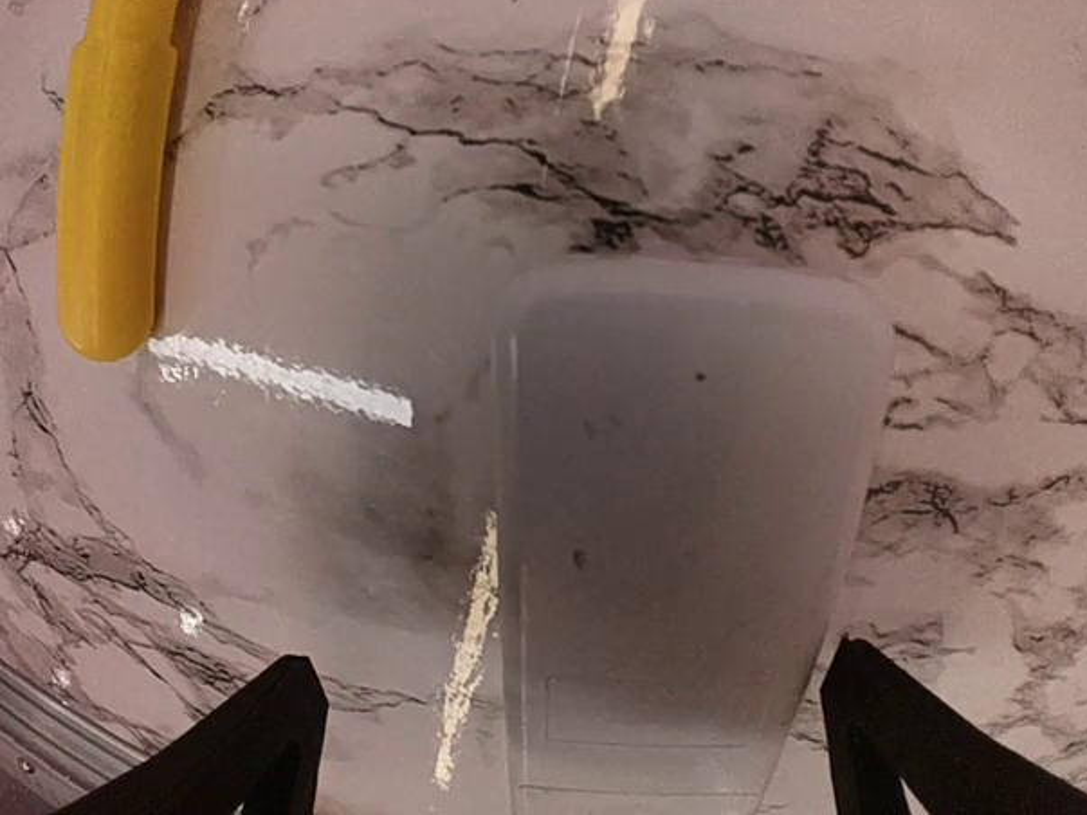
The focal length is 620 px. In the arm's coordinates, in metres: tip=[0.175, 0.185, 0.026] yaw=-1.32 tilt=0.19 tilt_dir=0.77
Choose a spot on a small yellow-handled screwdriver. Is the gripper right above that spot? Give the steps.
Small yellow-handled screwdriver: pixel (121, 80)
Spot straight below the gripper: (576, 688)
Offset right in the image: about -0.070 m
Offset up in the image: about 0.100 m
Image right, in the arm's axes = (cos(yaw), sin(yaw)) = (cos(-1.32), sin(-1.32)) = (0.248, -0.969)
Image up, in the arm's axes = (-sin(yaw), cos(yaw)) = (0.969, 0.248)
Move = offset right * image right + offset up * image up = -0.070 * (0.248, -0.969) + 0.100 * (0.969, 0.248) = (0.080, 0.093) m
Goal = tip + move = (0.175, 0.185) + (0.080, 0.093) = (0.255, 0.278) m
Length of the move = sqrt(0.080^2 + 0.093^2) = 0.123 m
Lined up (within 0.02 m)? 0.123 >= 0.02, so no
